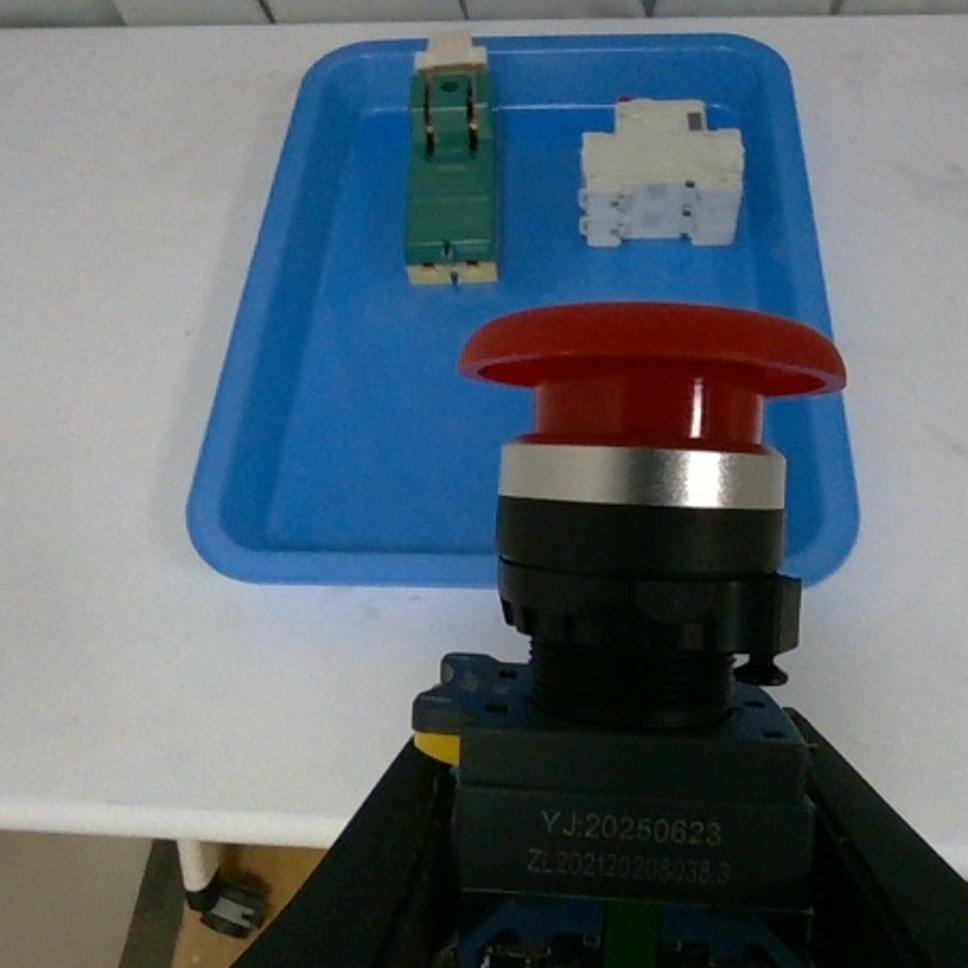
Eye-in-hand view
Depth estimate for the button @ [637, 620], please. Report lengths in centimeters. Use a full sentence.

In this image, the depth of the button @ [637, 620] is roughly 7.6 cm.

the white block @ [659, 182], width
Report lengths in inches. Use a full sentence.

The white block @ [659, 182] has a width of 3.0 in.

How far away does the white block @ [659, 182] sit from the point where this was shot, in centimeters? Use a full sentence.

The z-distance from the camera to the white block @ [659, 182] is 40.8 cm.

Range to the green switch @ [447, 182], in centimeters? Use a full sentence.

Along the camera's viewing axis, the green switch @ [447, 182] is 42.8 cm out.

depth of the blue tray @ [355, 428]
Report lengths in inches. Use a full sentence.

From where the picture was taken, the blue tray @ [355, 428] is about 15.6 in away.

